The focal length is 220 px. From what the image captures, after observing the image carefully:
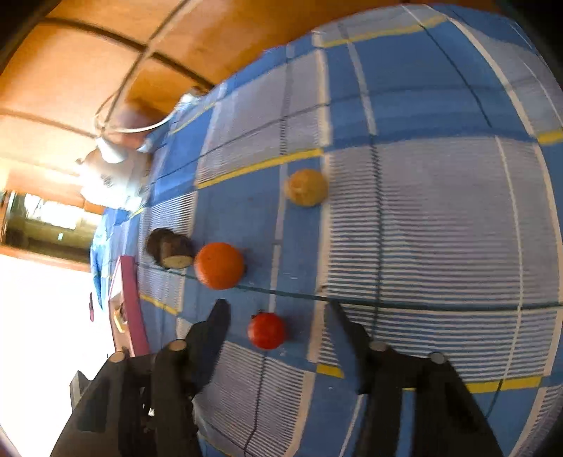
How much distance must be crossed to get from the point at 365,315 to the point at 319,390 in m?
0.061

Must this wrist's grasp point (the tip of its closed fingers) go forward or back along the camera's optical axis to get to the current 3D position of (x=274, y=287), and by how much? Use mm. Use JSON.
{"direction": "forward", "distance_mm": 29}

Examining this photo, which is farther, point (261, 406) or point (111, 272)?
point (111, 272)

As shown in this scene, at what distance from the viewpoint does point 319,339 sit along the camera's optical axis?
129 millimetres

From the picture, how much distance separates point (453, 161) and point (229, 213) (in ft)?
0.626

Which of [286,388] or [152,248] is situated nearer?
[286,388]

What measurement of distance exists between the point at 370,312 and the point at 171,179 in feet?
1.063

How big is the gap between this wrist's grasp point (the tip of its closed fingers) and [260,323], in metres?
0.020

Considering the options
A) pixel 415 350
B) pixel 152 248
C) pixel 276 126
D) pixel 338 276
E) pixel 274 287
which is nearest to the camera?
pixel 415 350

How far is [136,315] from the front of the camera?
294 mm

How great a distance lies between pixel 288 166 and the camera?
0.554ft

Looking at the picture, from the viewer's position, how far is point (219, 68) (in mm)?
281

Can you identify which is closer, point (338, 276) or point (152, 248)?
point (338, 276)

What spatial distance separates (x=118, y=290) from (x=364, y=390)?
543 millimetres

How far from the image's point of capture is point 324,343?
12.6 cm

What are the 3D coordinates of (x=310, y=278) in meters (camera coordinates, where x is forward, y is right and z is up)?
(0.142, 0.022, -0.022)

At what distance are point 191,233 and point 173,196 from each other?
0.299 ft

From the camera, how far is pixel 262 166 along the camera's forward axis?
0.612 feet

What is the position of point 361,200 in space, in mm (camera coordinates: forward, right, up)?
(129, 54, 29)

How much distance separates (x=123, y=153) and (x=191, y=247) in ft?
1.032

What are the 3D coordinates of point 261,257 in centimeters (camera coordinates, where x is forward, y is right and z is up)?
(17.1, -1.3, -0.9)

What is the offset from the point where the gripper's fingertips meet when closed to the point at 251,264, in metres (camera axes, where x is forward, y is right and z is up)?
(0.046, -0.022, 0.021)

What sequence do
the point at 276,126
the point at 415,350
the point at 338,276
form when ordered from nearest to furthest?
the point at 415,350, the point at 338,276, the point at 276,126

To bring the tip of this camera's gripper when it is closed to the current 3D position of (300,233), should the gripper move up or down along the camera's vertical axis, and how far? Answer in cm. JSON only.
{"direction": "up", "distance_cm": 4.5}

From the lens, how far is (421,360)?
6.4 centimetres

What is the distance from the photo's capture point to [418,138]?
4.22 inches

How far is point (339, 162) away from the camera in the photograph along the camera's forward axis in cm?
14.1
